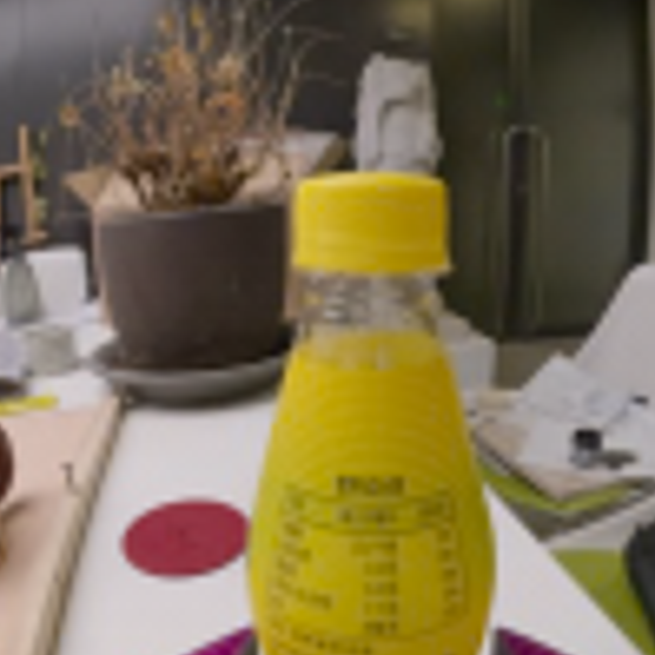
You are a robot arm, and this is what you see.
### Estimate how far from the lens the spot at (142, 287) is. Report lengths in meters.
0.599

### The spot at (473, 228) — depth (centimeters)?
328.8

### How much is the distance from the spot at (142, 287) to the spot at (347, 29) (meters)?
2.558

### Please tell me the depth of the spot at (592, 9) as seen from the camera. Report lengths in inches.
123.6

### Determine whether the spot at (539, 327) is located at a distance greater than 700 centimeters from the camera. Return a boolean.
false

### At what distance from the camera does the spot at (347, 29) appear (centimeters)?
266.7

